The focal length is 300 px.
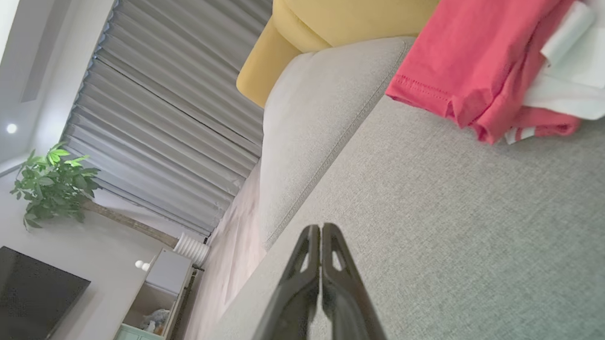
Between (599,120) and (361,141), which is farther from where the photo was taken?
(361,141)

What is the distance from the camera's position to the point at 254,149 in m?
3.796

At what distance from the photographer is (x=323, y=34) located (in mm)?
1390

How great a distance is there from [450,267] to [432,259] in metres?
0.013

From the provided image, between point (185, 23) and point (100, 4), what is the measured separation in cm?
80.4

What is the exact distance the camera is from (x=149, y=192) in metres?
3.849

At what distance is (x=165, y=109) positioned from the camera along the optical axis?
358.2cm

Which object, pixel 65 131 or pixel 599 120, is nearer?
pixel 599 120

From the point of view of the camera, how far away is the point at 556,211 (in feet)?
0.424

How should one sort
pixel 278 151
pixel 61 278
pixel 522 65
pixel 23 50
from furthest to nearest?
pixel 23 50
pixel 61 278
pixel 278 151
pixel 522 65

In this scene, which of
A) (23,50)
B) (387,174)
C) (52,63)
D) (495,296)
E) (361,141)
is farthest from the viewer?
(52,63)

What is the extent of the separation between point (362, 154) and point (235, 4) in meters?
3.528

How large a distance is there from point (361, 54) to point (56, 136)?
4.041m

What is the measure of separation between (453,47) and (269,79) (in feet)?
8.797

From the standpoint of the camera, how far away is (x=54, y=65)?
3.290m

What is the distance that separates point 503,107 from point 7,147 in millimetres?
4386

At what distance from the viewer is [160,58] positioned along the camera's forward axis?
342.8cm

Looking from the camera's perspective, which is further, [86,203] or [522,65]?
[86,203]

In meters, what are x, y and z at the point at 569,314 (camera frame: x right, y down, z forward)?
(0.107, 0.057, 0.104)

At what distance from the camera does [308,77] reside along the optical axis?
3.779 feet

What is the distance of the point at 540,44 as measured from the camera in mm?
152

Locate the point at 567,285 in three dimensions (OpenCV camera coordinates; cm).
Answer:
(11.0, 4.7, 11.0)

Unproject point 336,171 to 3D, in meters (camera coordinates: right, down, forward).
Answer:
(0.044, 0.003, 0.386)
